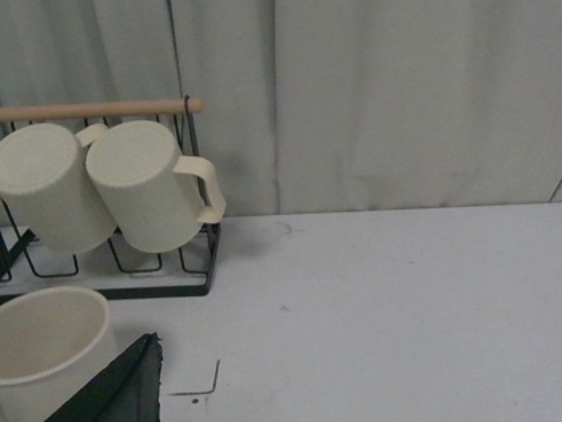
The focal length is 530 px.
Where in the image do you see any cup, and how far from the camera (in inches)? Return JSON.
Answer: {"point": [26, 350], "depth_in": 16.0}
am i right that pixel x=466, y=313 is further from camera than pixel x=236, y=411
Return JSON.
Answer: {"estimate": true}
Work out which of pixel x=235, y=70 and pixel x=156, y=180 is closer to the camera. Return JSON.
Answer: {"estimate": "pixel x=156, y=180"}
